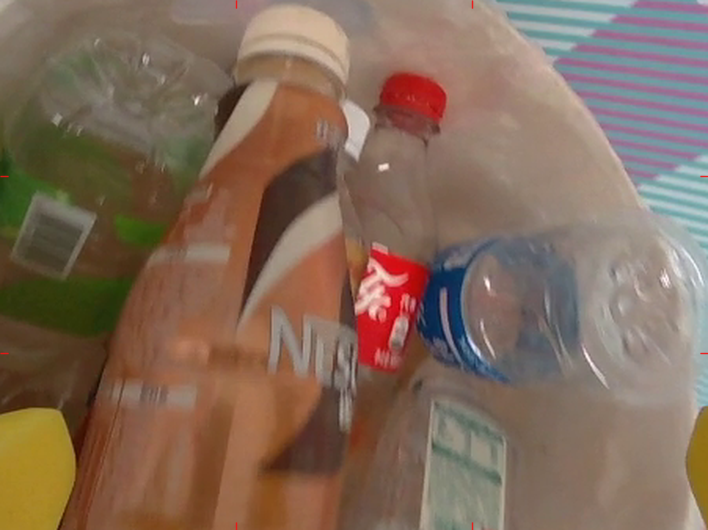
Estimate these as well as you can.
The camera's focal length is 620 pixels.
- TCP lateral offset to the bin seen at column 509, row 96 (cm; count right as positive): 5.9
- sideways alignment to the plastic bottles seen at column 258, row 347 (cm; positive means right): -2.5
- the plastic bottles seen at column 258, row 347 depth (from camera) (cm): 12.7
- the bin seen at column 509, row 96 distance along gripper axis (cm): 19.7
